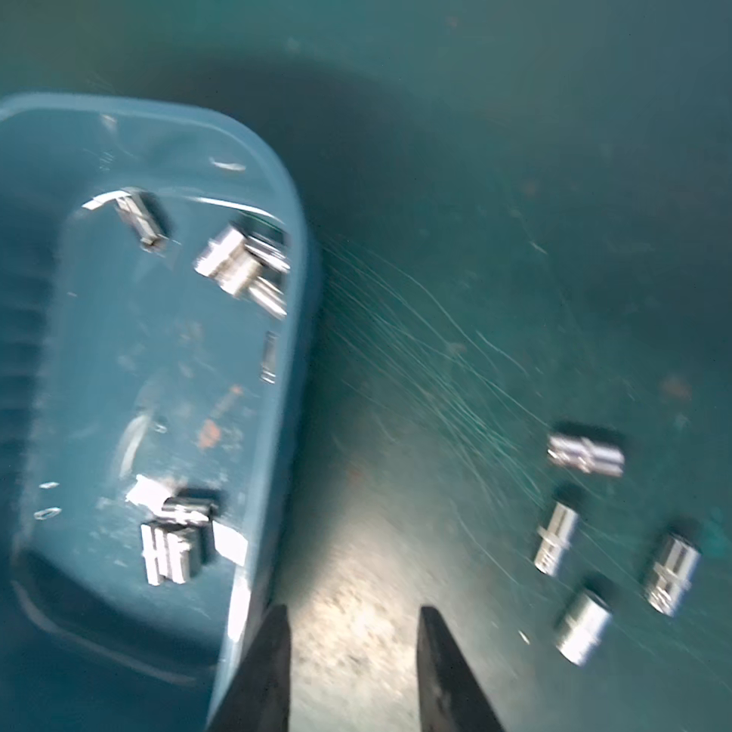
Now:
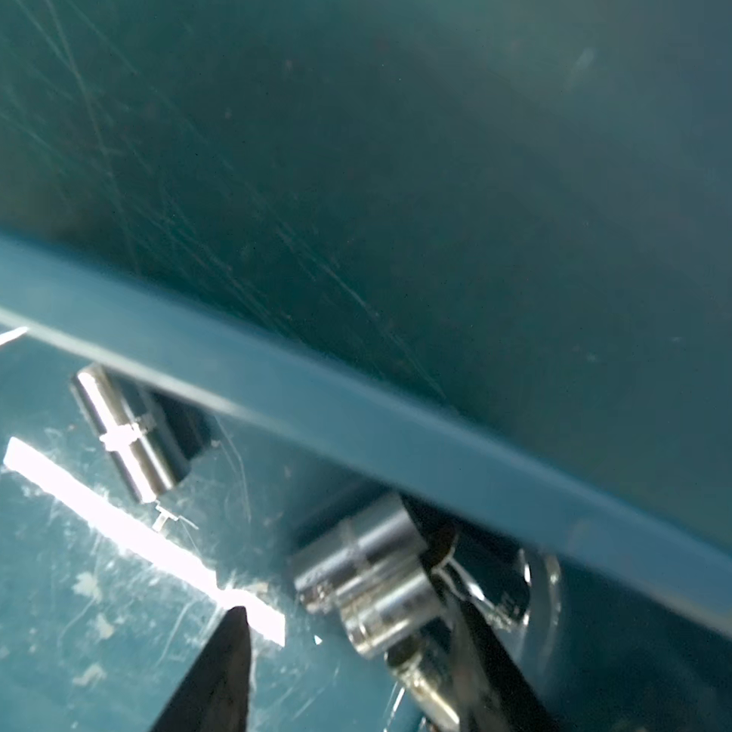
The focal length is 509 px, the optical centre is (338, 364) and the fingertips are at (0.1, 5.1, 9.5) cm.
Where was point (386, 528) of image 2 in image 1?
[236, 242]
